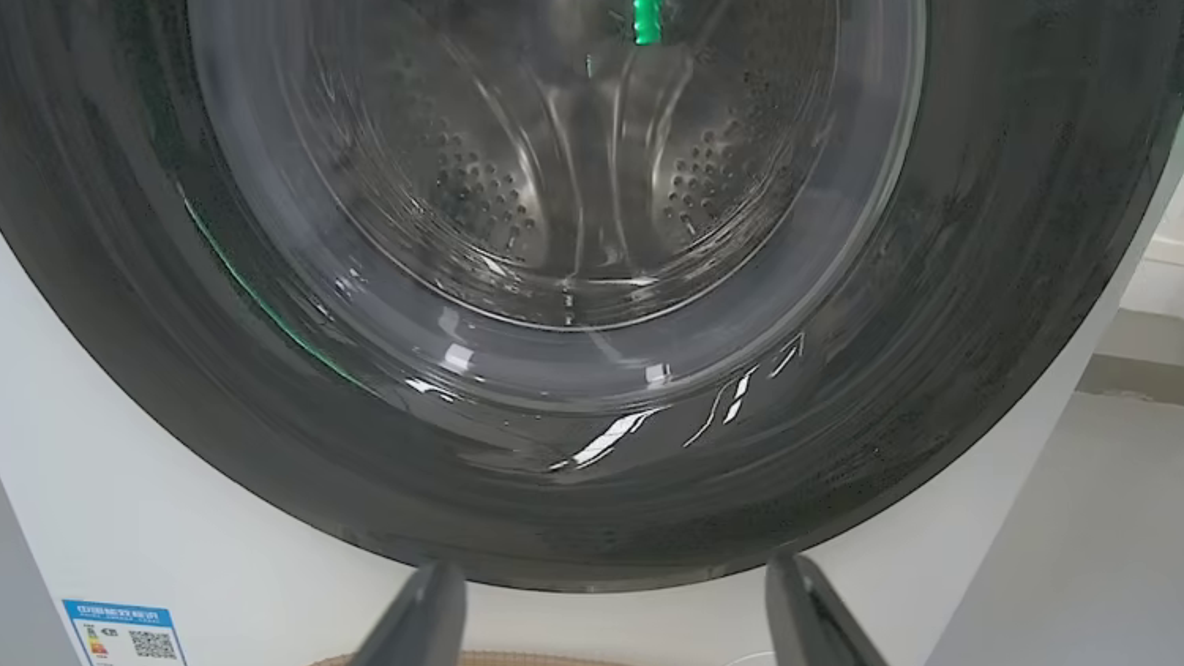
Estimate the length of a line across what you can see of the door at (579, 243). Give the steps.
Actual span ≈ 44.7 cm
Edge pixels: (8, 243), (1126, 243)
Span in pixels = 1126 − 8 = 1118 px
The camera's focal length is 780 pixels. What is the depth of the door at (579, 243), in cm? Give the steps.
Depth = focal length × actual span / span in pixels = 780 × 44.7 / 1118 = 31.2 cm
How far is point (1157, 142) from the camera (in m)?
0.276
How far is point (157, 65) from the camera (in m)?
0.295
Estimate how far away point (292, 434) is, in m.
0.364
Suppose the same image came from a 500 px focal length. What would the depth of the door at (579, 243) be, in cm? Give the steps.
Depth = focal length × actual span / span in pixels = 500 × 44.7 / 1118 = 20.0 cm
